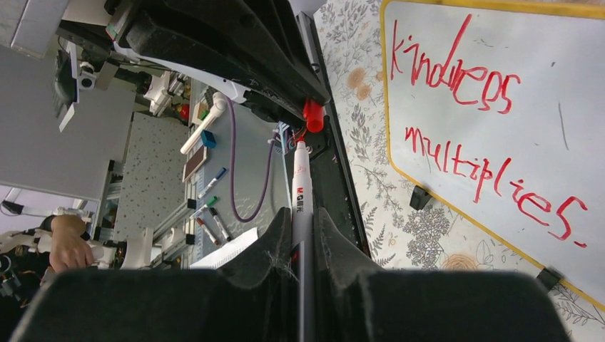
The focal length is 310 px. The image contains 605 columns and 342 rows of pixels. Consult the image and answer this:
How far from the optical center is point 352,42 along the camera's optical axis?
583mm

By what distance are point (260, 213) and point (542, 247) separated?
0.49m

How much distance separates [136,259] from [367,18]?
942mm

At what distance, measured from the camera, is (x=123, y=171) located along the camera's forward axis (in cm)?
218.0

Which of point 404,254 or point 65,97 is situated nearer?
point 404,254

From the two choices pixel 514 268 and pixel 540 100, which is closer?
pixel 540 100

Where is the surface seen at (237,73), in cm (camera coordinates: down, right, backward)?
(-6.2, -4.2, -19.0)

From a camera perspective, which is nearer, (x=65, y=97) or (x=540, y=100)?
(x=540, y=100)

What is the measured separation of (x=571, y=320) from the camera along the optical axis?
0.27m

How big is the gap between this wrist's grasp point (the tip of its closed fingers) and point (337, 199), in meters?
0.36

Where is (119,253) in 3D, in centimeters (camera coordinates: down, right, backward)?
(24.4, -57.7, -94.9)

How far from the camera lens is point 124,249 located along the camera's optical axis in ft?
3.16

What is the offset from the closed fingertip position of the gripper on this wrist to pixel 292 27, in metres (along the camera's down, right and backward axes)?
(-0.122, -0.008, -0.067)

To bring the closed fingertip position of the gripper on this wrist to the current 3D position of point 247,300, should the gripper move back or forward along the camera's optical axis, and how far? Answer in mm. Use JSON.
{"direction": "back", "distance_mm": 115}

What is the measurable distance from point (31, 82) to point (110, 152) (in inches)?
24.14

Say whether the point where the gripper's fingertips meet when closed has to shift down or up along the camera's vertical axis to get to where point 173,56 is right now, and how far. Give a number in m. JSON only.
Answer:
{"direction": "up", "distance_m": 0.082}

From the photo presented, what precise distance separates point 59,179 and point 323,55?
2.11 m

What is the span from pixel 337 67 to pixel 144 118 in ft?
7.61

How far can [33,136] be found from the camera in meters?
1.91

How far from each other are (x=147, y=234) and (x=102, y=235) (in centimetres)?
127.8

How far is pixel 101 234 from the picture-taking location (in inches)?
78.93

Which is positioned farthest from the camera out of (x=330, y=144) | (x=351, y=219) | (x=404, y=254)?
(x=330, y=144)

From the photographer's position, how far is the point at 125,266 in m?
0.93

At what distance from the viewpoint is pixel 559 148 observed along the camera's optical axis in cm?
21.2

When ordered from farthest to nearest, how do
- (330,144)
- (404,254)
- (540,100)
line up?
(330,144) → (404,254) → (540,100)

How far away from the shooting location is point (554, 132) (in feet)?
0.69

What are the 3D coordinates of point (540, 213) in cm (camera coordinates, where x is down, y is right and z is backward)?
(3.2, 19.1, -24.8)
